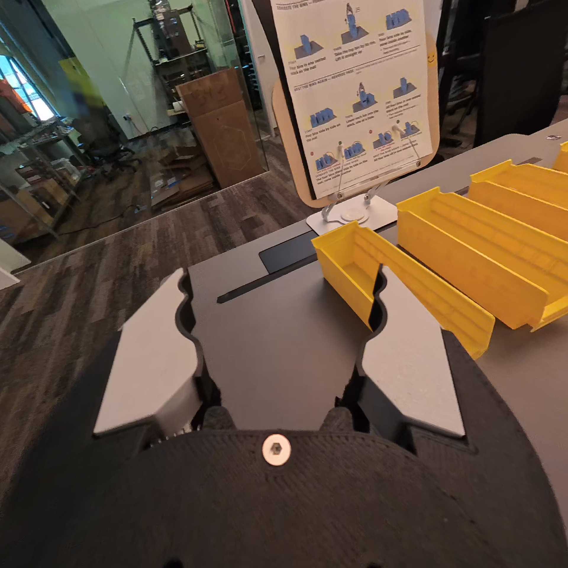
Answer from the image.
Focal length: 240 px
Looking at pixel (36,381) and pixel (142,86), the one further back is pixel (142,86).
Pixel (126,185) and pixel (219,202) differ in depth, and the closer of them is pixel (219,202).
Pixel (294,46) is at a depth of 1.3 ft.
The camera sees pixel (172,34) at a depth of 14.7 ft.
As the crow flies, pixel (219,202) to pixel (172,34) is 14.7 ft.
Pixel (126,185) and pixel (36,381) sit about 10.6 ft from each other.
